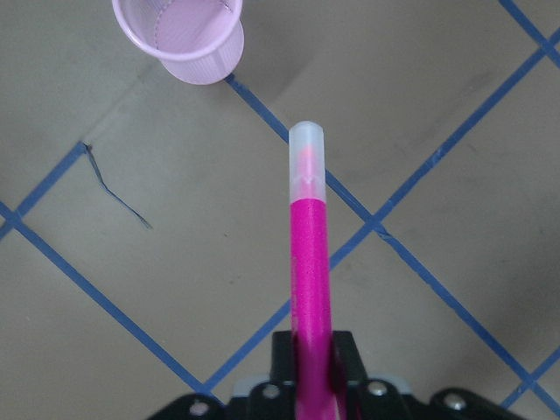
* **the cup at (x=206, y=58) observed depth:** 30.1 centimetres
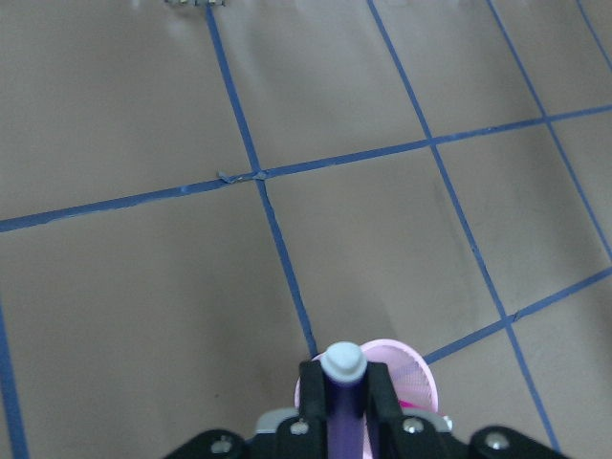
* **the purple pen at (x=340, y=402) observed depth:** 13.4 centimetres
